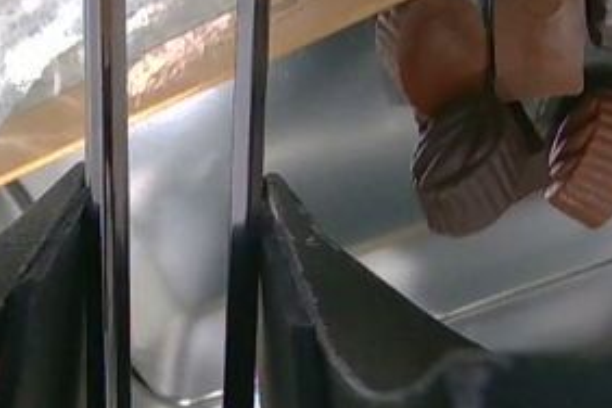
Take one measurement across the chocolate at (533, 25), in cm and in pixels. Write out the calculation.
True span ≈ 2.1 cm
Edge pixels: (493, 28), (584, 23)
Apparent span = √((584 - 493)² + (28 - 23)²) = 91 px
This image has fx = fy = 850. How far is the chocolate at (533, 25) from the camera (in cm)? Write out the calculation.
Depth = focal length × true span / apparent span = 850 × 2.1 / 91 = 19.6 cm
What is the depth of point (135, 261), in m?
0.26
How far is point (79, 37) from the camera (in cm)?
23.6
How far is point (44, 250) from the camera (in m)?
0.10
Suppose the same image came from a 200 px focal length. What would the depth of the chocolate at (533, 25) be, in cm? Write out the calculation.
Depth = focal length × true span / apparent span = 200 × 2.1 / 91 = 4.6 cm
